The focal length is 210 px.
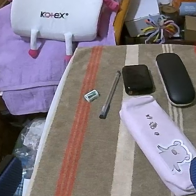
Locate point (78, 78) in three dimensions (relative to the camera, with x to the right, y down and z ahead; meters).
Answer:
(-0.048, -0.048, 0.506)

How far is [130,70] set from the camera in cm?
47.4

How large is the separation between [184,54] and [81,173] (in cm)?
40.7

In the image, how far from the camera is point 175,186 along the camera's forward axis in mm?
287

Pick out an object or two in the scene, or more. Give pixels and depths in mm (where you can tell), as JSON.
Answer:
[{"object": "sharpener", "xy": [91, 95], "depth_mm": 459}, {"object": "pen", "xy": [110, 95], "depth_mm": 457}, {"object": "glasses case", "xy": [175, 79]}, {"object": "lilac pencil pouch", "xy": [157, 143], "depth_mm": 336}, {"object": "dark pod case", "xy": [137, 80], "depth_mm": 453}]

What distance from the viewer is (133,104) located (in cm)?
39.0

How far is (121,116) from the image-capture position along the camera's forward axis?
38.8cm

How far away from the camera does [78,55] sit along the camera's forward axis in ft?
1.846

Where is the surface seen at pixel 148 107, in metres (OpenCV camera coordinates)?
(0.099, 0.018, 0.391)

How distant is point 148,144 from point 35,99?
567 millimetres

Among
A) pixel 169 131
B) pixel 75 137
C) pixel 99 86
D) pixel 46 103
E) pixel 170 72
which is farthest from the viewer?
pixel 46 103

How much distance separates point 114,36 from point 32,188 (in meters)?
0.564

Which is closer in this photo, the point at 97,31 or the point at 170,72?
the point at 170,72

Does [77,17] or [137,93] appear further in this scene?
[77,17]

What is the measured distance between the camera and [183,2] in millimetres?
920

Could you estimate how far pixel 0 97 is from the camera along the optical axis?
0.895 meters

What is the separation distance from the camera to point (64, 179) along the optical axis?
347mm

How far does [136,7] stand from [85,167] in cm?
76.4
